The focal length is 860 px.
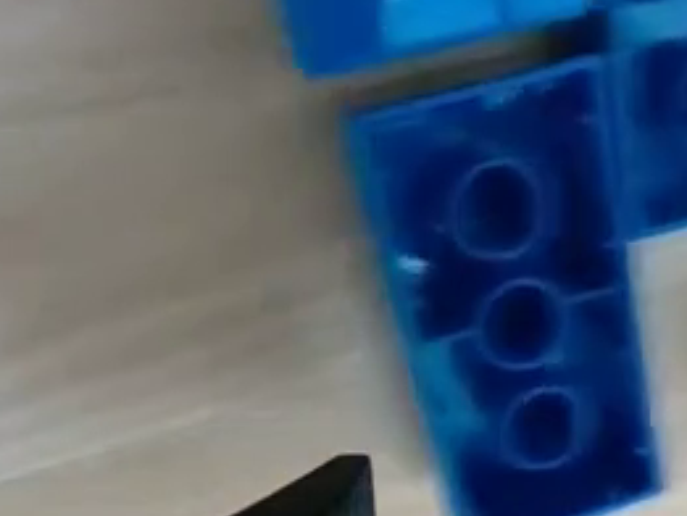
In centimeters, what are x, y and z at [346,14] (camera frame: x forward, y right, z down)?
(9.4, 0.1, -2.5)

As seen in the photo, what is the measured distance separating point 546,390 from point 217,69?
2.32 inches

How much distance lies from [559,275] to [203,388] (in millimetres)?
54

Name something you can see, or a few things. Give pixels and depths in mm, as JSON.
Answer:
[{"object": "long blue brick", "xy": [509, 309], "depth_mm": 108}]

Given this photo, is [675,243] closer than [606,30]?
No

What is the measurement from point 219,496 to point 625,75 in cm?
8.4

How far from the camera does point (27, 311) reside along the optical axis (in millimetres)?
120

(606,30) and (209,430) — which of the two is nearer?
(606,30)

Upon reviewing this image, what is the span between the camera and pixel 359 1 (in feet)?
0.30

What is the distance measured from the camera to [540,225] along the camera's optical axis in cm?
10.4

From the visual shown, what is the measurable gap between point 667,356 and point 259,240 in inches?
2.73

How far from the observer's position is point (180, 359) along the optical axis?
124mm

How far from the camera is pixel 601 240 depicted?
104mm

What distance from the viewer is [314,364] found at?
0.13 m

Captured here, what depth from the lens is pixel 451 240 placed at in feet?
0.34

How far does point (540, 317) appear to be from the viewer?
0.11m

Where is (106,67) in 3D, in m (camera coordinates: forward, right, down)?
(0.113, -0.028, -0.023)

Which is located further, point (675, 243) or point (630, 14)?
point (675, 243)
